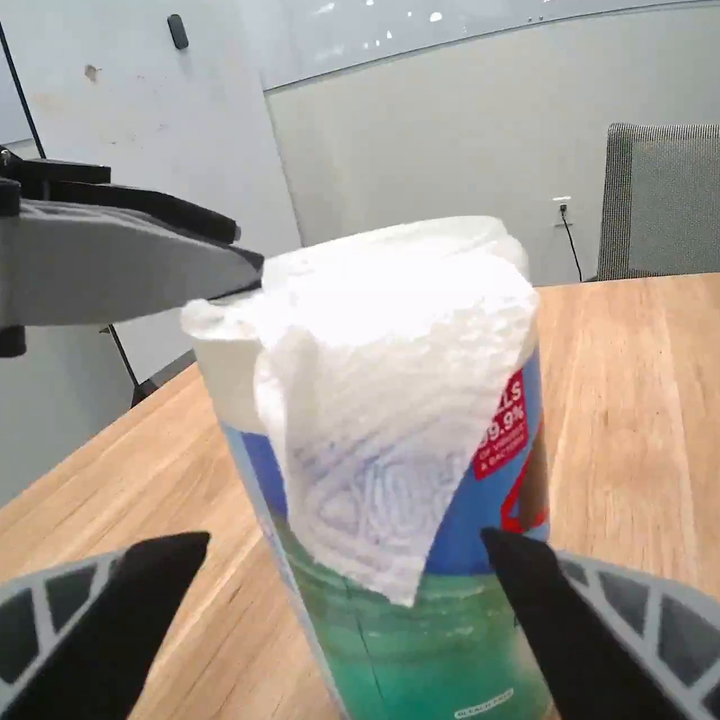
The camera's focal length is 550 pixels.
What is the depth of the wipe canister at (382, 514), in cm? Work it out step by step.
Physical span ≈ 9.1 cm
Opposite edges: (275, 555), (546, 453)
Span in the image = √((546 − 275)² + (555 − 453)²) = 290 px
Depth = focal length × physical span / span in the image = 550 × 9.1 / 290 = 17.3 cm
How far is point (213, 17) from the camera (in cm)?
207.2
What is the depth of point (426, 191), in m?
2.445
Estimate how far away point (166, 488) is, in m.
0.490
